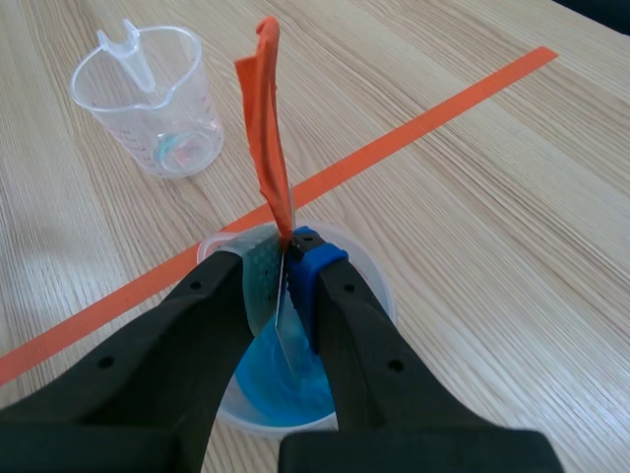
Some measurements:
- The surface at (520, 334) vs the surface at (166, 256): is the first one nearer the camera? (Y/N)
- Y
- Which is the closer of the two, the surface at (296, 174) or the surface at (217, 310)?
- The closer one is the surface at (217, 310).
- What is the distance between the surface at (166, 256) and the surface at (479, 42), measured point to point?
- Best guess: 34.1 centimeters.
